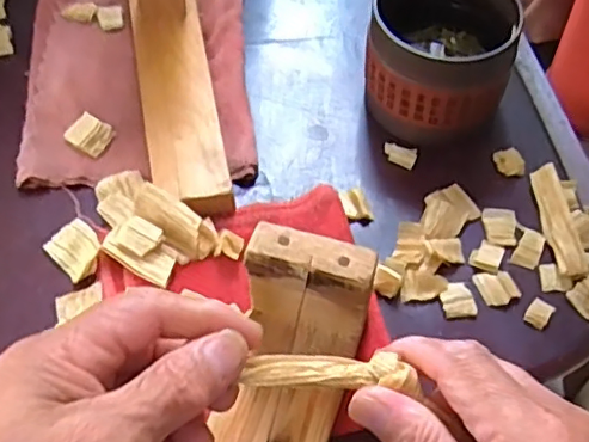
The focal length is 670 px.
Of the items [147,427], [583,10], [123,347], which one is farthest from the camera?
[583,10]

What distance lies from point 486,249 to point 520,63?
0.624 ft

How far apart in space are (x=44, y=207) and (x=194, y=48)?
0.481 feet

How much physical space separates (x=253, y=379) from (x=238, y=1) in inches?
13.68

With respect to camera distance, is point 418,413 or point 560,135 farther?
point 560,135

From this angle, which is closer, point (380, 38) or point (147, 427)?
point (147, 427)

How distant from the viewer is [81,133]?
1.490ft

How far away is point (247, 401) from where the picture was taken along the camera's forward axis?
1.114 feet

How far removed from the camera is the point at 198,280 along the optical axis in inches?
15.57

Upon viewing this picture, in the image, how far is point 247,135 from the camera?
45.8 centimetres

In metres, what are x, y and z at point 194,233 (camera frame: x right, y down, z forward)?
(-0.057, 0.008, 0.396)

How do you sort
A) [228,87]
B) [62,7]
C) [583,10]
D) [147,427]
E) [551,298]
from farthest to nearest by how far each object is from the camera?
[583,10]
[62,7]
[228,87]
[551,298]
[147,427]

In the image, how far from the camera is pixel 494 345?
0.37 m

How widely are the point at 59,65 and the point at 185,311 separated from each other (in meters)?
0.30

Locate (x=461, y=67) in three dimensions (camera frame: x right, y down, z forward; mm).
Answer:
(102, -93, 408)

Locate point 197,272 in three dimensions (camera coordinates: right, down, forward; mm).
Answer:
(-55, 31, 398)

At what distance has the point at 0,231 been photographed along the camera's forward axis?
0.42m

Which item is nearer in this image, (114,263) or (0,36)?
(114,263)

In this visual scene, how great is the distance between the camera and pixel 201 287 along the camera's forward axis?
39.4 cm

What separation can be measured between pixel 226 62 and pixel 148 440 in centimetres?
32.7

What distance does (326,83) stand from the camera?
19.46 inches

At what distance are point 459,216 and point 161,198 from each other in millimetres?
181

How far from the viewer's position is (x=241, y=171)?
439mm
